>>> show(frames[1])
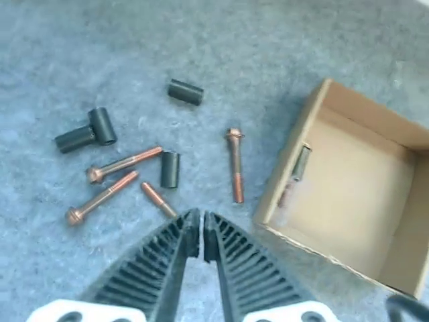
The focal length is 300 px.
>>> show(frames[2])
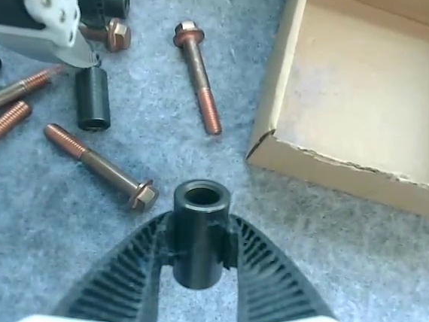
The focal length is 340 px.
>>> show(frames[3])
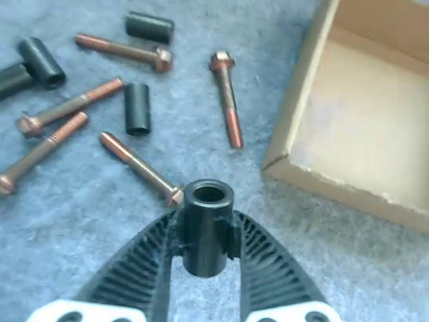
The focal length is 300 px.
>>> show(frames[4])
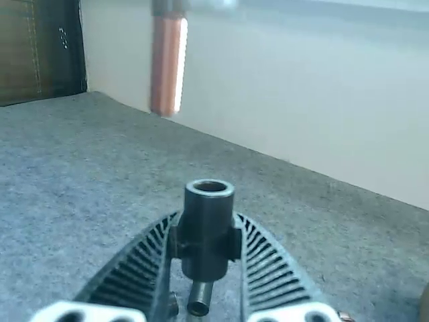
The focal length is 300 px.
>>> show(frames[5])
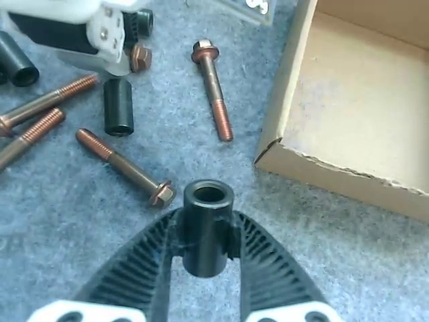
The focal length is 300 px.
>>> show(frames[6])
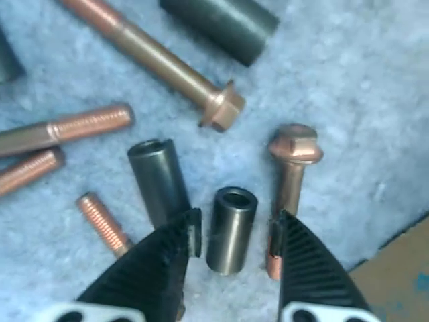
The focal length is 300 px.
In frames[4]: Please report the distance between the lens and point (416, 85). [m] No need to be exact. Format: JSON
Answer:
{"answer_m": 0.38}
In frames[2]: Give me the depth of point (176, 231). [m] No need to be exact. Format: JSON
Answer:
{"answer_m": 0.11}
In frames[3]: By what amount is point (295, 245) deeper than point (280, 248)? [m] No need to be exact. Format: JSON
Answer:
{"answer_m": 0.12}
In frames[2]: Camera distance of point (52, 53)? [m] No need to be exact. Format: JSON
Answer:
{"answer_m": 0.15}
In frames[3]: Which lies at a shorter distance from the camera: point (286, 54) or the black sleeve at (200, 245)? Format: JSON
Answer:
{"answer": "black sleeve at (200, 245)"}
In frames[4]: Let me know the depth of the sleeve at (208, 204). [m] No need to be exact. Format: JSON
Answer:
{"answer_m": 0.11}
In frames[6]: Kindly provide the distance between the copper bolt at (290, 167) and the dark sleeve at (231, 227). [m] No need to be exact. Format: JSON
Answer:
{"answer_m": 0.03}
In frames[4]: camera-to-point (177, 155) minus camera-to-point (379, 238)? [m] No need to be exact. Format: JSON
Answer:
{"answer_m": 0.13}
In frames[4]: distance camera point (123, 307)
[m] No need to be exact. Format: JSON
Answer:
{"answer_m": 0.08}
